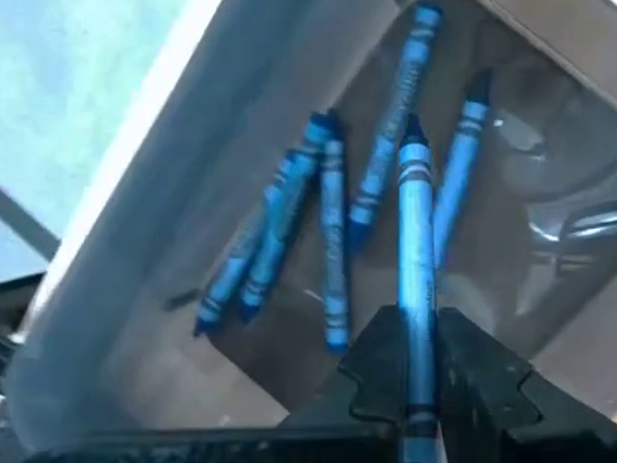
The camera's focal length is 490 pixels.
<question>Camera-to-pixel (371, 44) range in inches?</question>
<answer>About 7.0 in</answer>
<question>Please tell me whether the grey bin near (598, 227) or the loose blue crayons near (285, 227) is farther from the camera.</question>
<answer>The loose blue crayons</answer>
<question>which of pixel (53, 148) and the long blue wax crayon near (412, 256) does the camera see from farther away</question>
<answer>Pixel (53, 148)</answer>
